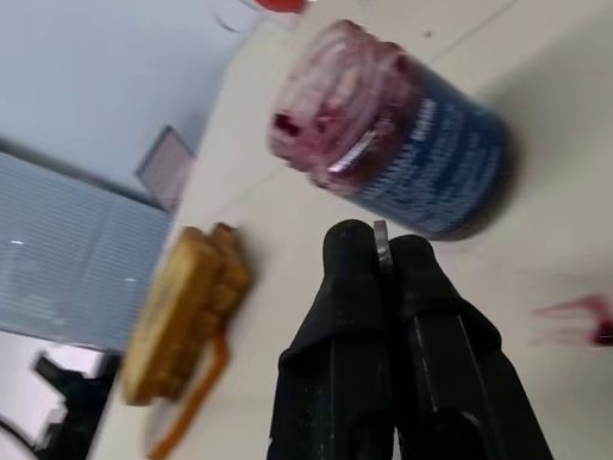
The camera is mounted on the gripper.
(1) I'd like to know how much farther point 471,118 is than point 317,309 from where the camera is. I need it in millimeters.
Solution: 89 millimeters
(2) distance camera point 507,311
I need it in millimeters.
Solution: 153 millimeters
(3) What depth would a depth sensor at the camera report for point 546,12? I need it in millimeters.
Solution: 189 millimeters
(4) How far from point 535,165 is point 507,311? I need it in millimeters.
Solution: 55 millimeters
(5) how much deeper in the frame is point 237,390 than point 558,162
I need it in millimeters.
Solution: 161 millimeters
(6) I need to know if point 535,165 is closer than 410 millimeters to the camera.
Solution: yes
